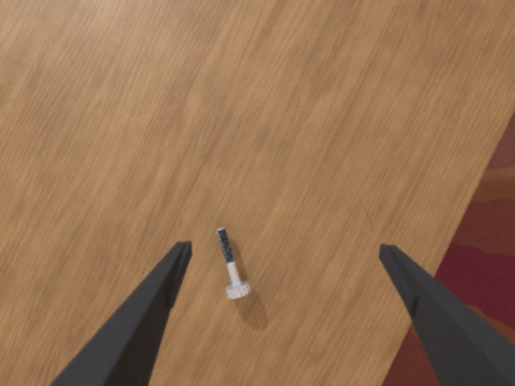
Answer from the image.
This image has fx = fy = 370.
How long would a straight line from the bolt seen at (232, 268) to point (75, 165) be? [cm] 14.4cm
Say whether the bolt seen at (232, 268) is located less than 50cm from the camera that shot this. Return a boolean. true
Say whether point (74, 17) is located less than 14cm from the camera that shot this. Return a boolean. false
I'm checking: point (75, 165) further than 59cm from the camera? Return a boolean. false
